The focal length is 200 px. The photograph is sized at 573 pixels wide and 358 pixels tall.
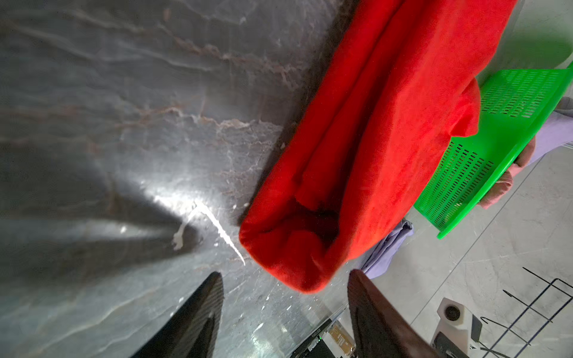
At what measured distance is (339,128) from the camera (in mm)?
92

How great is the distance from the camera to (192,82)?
0.203ft

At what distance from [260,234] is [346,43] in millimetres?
96

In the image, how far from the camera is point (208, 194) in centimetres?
8.6

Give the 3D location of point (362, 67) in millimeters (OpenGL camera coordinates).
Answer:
(33, 42, -88)

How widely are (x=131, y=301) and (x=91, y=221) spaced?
0.046 metres

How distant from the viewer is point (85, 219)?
61mm

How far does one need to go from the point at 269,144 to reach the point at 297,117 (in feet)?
0.064

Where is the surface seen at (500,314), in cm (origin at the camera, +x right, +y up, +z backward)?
(60.0, -37.6, -56.0)

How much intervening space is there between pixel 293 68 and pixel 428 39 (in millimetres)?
53

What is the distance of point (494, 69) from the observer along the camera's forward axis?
1.296 feet

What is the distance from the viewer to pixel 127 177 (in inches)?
2.48

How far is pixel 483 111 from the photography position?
1.117 feet

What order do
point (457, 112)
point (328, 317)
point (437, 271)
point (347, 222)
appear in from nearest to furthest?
point (347, 222), point (457, 112), point (328, 317), point (437, 271)

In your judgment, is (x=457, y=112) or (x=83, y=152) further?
(x=457, y=112)

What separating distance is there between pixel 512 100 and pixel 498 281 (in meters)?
0.525

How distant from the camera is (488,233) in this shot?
60.1cm

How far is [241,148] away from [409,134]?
10.1 centimetres

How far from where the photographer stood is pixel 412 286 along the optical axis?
0.687m

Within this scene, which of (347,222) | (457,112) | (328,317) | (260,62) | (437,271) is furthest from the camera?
(437,271)

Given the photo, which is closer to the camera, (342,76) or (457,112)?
(342,76)

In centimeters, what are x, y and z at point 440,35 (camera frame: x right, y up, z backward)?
(6.5, 5.3, -8.4)

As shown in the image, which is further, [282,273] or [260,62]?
[282,273]
